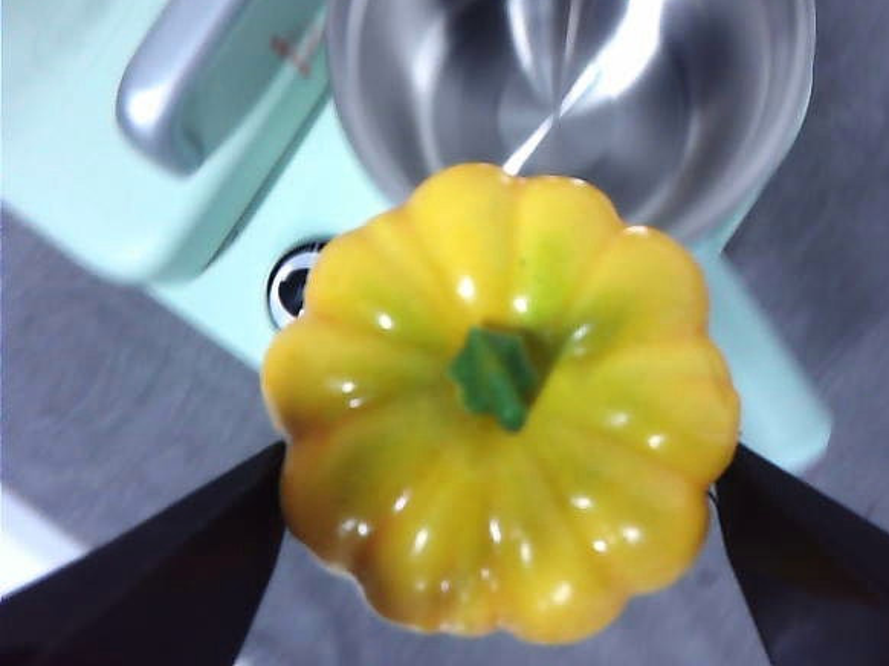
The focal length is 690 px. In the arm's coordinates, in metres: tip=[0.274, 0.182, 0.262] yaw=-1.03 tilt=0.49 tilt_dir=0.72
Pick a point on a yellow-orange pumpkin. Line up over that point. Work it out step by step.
Yellow-orange pumpkin: pixel (504, 407)
Going straight down, the gripper lands at: (506, 462)
Gap right in the image ~ 0.002 m
Gap up in the image ~ 0.011 m
Image right, in the arm's axes = (cos(yaw), sin(yaw)) = (cos(-1.03), sin(-1.03)) = (0.515, -0.857)
Image up, in the arm's axes = (-sin(yaw), cos(yaw)) = (0.857, 0.515)
Move = gap right * image right + gap up * image up = 0.002 * (0.515, -0.857) + 0.011 * (0.857, 0.515) = (0.010, 0.004) m
New position = tip + move = (0.274, 0.182) + (0.010, 0.004) = (0.284, 0.186) m
Distance to move = sqrt(0.010**2 + 0.004**2) = 0.011 m
Lined up before the move (within 0.02 m)? 0.011 < 0.02, so yes
